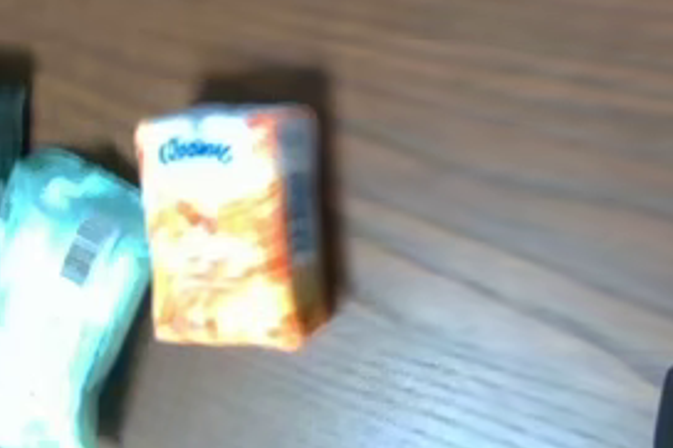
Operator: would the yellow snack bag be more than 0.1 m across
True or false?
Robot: False
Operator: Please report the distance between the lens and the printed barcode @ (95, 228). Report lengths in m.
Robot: 0.280
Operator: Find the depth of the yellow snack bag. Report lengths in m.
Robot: 0.242
